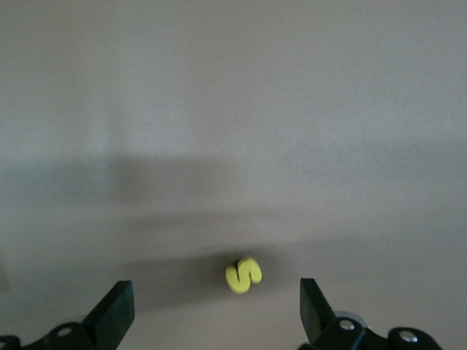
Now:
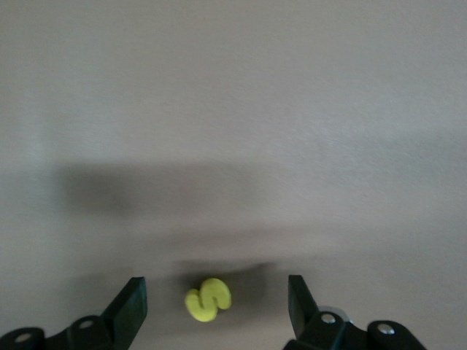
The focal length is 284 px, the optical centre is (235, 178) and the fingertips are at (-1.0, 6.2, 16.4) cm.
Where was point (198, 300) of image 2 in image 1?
[236, 275]
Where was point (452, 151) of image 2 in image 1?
[446, 156]
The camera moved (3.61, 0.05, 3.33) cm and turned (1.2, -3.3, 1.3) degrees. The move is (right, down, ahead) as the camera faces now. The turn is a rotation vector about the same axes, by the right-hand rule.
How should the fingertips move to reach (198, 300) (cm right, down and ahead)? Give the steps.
In image 1: (236, 275)
Lens distortion: small
Corrected for the turn = (236, 275) rotated by (-1.2, 3.3, -1.3) degrees = (255, 282)
Parallax in x = 255 - 198 = 57 px
Pixels from centre = 255 - 235 = 20 px
Depth = (focal length · move right - pixels from centre · move ahead) / parallax = (284 · 3.61 - 20 · 3.33) / 57 = (1025.24 - 66.6) / 57 = 958.64 / 57 = 16.8 cm
Right of the camera = (x - centre x) · depth / focal length = (198 - 235) · 16.8 / 284 = -2.2 cm
Down from the camera = (y - centre y) · depth / focal length = (300 - 178) · 16.8 / 284 = 7.2 cm
From the fingertips = (right, down, depth) - fingertips = (-2.2, 7.2, 16.8) - (-1.0, 6.2, 16.4) = (-1.2, 1.0, 0.4) cm
Would closing now pinch that exact spot? maybe
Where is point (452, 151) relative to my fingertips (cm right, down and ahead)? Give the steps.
In image 1: (446, 156)
Lens distortion: small, but the shift is too small to rely on once the turn is undone
Depth ≈ 17.8 cm
Right of the camera = (x - centre x) · depth / focal length = (452 - 235) · 17.8 / 284 = 13.6 cm
Down from the camera = (y - centre y) · depth / focal length = (151 - 178) · 17.8 / 284 = -1.7 cm
From the fingertips = (right, down, depth) - fingertips = (13.6, -1.7, 17.8) - (-1.0, 6.2, 16.4) = (14.6, -7.9, 1.4) cm
Would closing now pinch that exact spot? no
